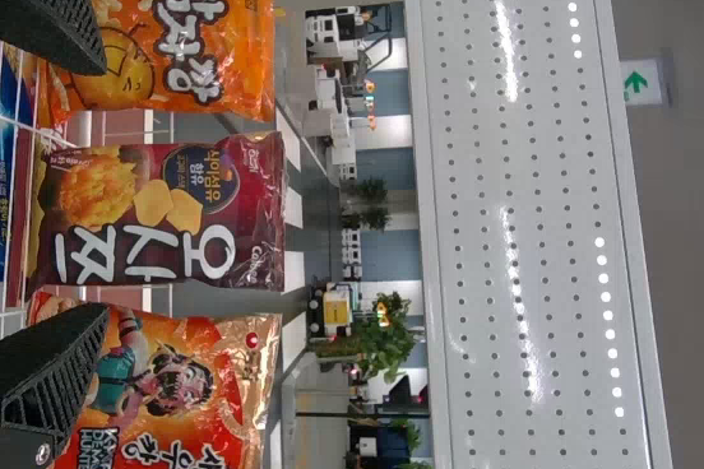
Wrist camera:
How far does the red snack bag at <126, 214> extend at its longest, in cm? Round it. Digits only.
22
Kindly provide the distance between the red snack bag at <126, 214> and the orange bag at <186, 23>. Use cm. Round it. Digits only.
19
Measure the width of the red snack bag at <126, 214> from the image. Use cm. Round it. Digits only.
12
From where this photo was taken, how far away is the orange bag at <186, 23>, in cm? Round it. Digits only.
47
